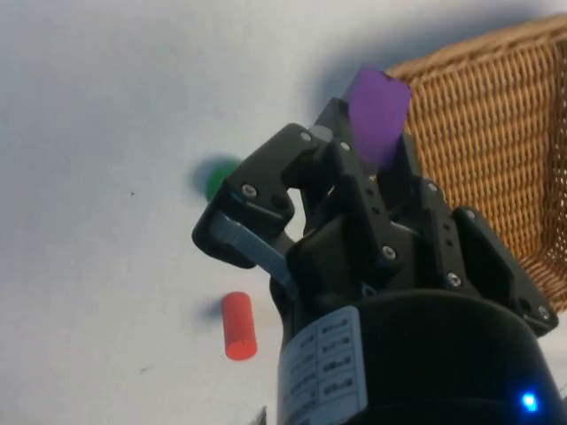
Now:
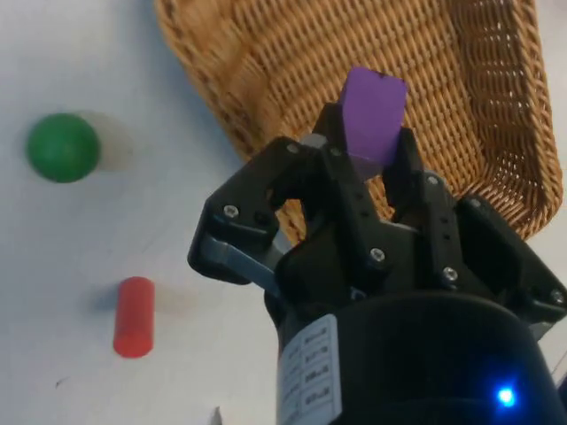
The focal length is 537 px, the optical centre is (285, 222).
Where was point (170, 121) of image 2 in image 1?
hidden
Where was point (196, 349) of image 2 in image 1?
[262, 356]
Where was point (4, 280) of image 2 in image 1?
[136, 278]
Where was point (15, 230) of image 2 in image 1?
[162, 241]
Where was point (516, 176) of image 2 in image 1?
[564, 259]
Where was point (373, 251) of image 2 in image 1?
moved
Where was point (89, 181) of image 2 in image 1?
hidden
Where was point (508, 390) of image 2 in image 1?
on the gripper
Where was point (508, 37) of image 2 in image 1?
out of view
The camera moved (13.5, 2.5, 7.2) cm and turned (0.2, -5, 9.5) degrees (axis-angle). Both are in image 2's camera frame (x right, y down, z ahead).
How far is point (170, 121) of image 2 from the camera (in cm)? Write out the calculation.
Same point in image 1: hidden, so can't triangulate
Depth by eye ~ 37.1 cm
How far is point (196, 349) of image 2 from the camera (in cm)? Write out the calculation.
Same point in image 1: (262, 356)
Lens distortion: small
With the camera's turn undone = (262, 356) rotated by (-0.2, 5, -9.5) degrees = (331, 356)
Shift in x = 331 - 196 = 135 px
Pixels from centre = 331 - 285 = 46 px
Depth = (focal length * move right - pixels from centre * move ahead) / shift = (537 * 13.5 - 46 * 7.2) / 135 = (7249.5 - 331.2) / 135 = 6918.3 / 135 = 51.2 cm
